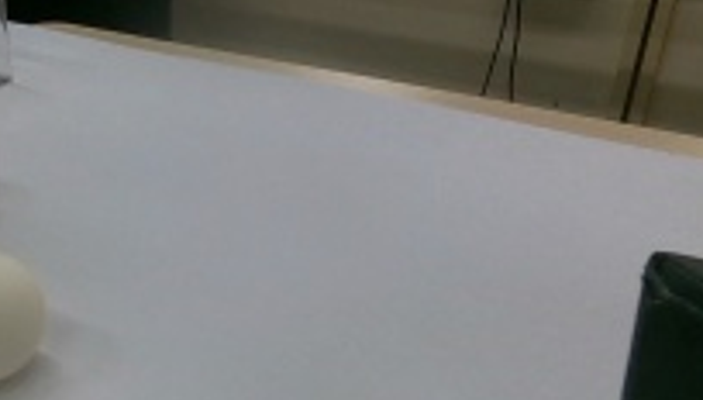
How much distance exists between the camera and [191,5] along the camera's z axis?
6.060 feet

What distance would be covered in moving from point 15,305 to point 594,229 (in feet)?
0.79

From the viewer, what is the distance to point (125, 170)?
0.36 metres

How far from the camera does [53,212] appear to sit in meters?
0.31

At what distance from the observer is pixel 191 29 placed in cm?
186.9

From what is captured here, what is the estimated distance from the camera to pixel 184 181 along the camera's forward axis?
35.2 cm

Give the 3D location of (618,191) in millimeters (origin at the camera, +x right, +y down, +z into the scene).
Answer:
(121, -3, 377)

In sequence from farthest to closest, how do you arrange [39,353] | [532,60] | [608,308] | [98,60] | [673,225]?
[532,60] → [98,60] → [673,225] → [608,308] → [39,353]

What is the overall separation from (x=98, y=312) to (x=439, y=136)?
0.772 feet

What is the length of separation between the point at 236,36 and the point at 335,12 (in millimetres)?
276

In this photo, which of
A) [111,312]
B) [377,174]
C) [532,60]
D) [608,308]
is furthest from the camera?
[532,60]

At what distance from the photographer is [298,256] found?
295 millimetres

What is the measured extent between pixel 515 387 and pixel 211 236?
0.437 feet

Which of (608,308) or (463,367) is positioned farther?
(608,308)

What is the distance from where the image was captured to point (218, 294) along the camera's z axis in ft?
0.87

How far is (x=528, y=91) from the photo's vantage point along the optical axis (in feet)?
5.17

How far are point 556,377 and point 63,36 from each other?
1.627ft

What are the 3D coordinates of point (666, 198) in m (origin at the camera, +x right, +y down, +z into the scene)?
(0.141, 0.000, 0.375)

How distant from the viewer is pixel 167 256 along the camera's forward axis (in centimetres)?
28.6

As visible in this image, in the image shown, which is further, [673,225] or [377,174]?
[377,174]

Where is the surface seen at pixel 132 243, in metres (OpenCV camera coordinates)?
(-0.089, 0.017, 0.295)

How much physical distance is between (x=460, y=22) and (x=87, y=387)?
1.46m

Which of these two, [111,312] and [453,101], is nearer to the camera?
[111,312]
